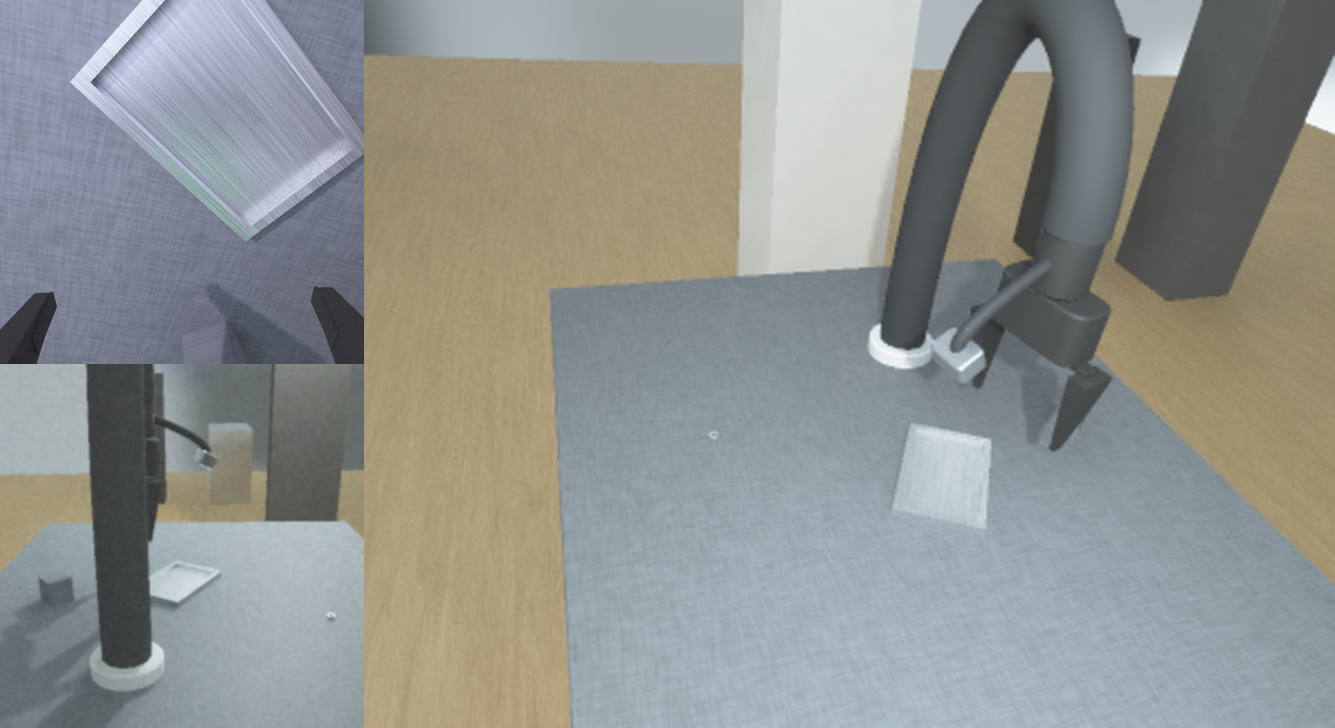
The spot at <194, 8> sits 6.7 inches from the camera.
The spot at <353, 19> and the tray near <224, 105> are 3.1 inches apart.
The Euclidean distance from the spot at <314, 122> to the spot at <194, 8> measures 3.7 inches.
